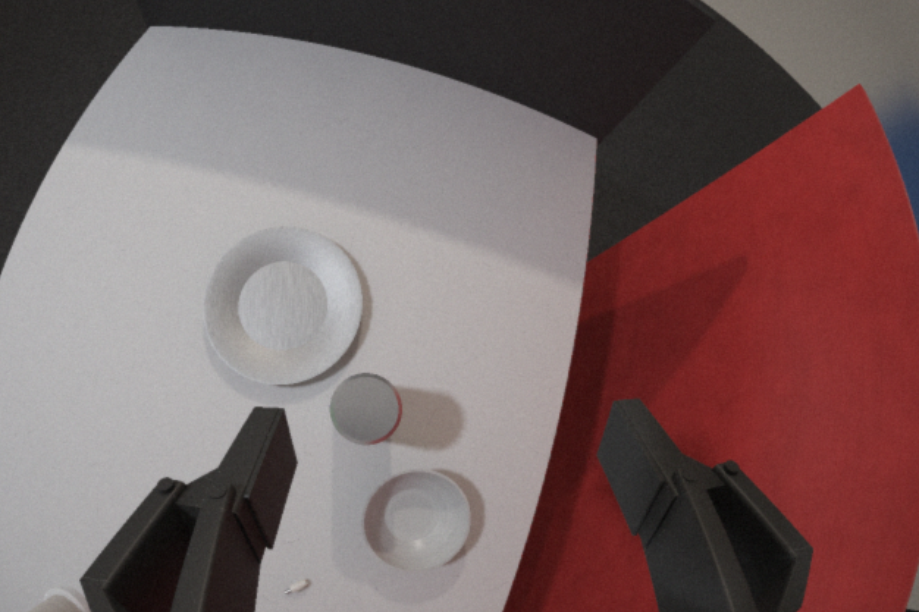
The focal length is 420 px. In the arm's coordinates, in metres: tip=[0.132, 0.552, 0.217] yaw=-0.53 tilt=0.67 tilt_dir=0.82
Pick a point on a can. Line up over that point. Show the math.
Can: pixel (366, 408)
Spot straight below the gripper: (380, 418)
Error right in the image ≈ -0.012 m
Error up in the image ≈ 0.009 m
Image right, in the arm's axes = (cos(yaw), sin(yaw)) = (cos(-0.53), sin(-0.53)) = (0.863, -0.506)
Image up, in the arm's axes = (-sin(yaw), cos(yaw)) = (0.506, 0.863)
Move = error right × image right + error up × image up = -0.012 × (0.863, -0.506) + 0.009 × (0.506, 0.863) = (-0.006, 0.014) m
Target = tip + move = (0.132, 0.552) + (-0.006, 0.014) = (0.126, 0.566) m
Distance to move = √((-0.006)² + 0.014²) = 0.015 m
Lined up to begin with (within 0.02 m)? 0.015 < 0.02, so yes
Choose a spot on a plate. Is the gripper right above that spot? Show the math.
Plate: pixel (282, 306)
Spot straight below the gripper: (380, 418)
Error right in the image ≈ -0.110 m
Error up in the image ≈ 0.130 m
Image right, in the arm's axes = (cos(yaw), sin(yaw)) = (cos(-0.53), sin(-0.53)) = (0.863, -0.506)
Image up, in the arm's axes = (-sin(yaw), cos(yaw)) = (0.506, 0.863)
Move = error right × image right + error up × image up = -0.110 × (0.863, -0.506) + 0.130 × (0.506, 0.863) = (-0.029, 0.168) m
Target = tip + move = (0.132, 0.552) + (-0.029, 0.168) = (0.103, 0.720) m
Distance to move = √((-0.029)² + 0.168²) = 0.170 m
Lined up (within 0.02 m)? 0.170 ≥ 0.02, so no
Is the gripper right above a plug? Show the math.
Plug: pixel (297, 586)
Spot straight below the gripper: (380, 418)
Error right in the image ≈ -0.094 m
Error up in the image ≈ -0.212 m
Image right, in the arm's axes = (cos(yaw), sin(yaw)) = (cos(-0.53), sin(-0.53)) = (0.863, -0.506)
Image up, in the arm's axes = (-sin(yaw), cos(yaw)) = (0.506, 0.863)
Move = error right × image right + error up × image up = -0.094 × (0.863, -0.506) + (-0.212) × (0.506, 0.863) = (-0.188, -0.135) m
Target = tip + move = (0.132, 0.552) + (-0.188, -0.135) = (-0.056, 0.417) m
Distance to move = √((-0.188)² + (-0.135)²) = 0.231 m
Lined up (within 0.02 m)? 0.231 ≥ 0.02, so no
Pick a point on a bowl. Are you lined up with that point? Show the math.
Bowl: pixel (416, 520)
Spot straight below the gripper: (380, 418)
Error right in the image ≈ 0.052 m
Error up in the image ≈ -0.128 m
Image right, in the arm's axes = (cos(yaw), sin(yaw)) = (cos(-0.53), sin(-0.53)) = (0.863, -0.506)
Image up, in the arm's axes = (-sin(yaw), cos(yaw)) = (0.506, 0.863)
Move = error right × image right + error up × image up = 0.052 × (0.863, -0.506) + (-0.128) × (0.506, 0.863) = (-0.020, -0.137) m
Target = tip + move = (0.132, 0.552) + (-0.020, -0.137) = (0.112, 0.415) m
Distance to move = √((-0.020)² + (-0.137)²) = 0.138 m
Lined up (within 0.02 m)? 0.138 ≥ 0.02, so no
